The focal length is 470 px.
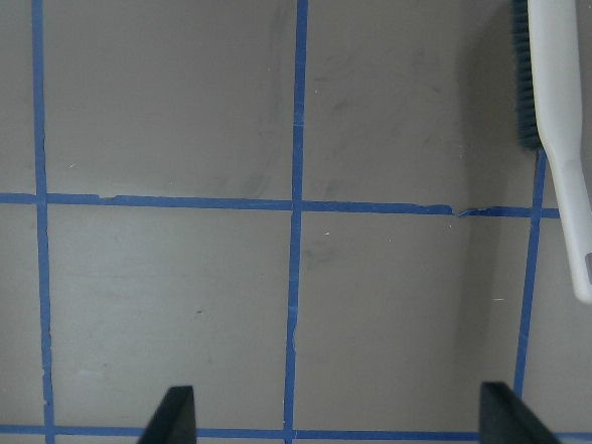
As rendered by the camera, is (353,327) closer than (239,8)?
No

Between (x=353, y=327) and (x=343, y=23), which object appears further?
(x=353, y=327)

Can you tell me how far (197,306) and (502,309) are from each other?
0.309m

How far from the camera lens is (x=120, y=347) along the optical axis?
18.57 inches

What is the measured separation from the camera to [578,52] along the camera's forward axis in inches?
15.50

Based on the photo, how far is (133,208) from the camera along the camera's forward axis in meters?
0.453

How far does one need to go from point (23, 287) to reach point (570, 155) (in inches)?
20.55

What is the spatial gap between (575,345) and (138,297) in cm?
45.0

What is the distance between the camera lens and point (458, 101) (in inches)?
17.43

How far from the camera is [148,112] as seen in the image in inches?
17.36

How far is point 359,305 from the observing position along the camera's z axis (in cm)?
46.8

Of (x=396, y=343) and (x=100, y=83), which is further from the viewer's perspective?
(x=396, y=343)

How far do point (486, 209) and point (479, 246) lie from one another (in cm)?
3.7

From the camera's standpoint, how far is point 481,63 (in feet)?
1.437

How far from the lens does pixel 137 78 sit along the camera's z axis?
43.7 centimetres

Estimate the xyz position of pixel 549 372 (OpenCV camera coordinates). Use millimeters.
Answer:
(264, 157, 480)

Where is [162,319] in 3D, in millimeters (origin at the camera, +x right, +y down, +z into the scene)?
(-133, 98, 468)

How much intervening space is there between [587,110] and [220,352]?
433 mm

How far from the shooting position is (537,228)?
0.460 m

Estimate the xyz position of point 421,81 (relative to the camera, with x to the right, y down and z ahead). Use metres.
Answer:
(0.119, -0.134, 0.440)

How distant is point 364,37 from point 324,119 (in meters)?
0.083
